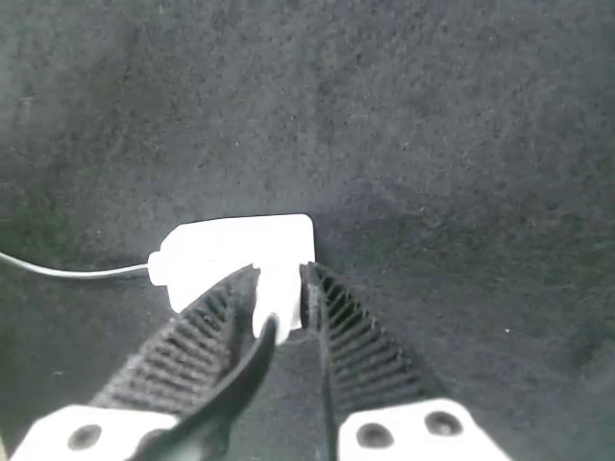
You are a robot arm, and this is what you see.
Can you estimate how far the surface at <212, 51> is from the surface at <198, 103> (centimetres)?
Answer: 1.6 cm
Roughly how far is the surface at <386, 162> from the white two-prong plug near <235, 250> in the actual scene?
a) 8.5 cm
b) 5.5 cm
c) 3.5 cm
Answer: b)
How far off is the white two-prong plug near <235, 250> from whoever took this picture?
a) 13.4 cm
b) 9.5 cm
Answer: a)
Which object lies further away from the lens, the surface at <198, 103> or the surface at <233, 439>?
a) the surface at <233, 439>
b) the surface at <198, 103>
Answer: a)
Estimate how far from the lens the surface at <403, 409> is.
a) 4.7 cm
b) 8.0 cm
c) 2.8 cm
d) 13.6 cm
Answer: b)
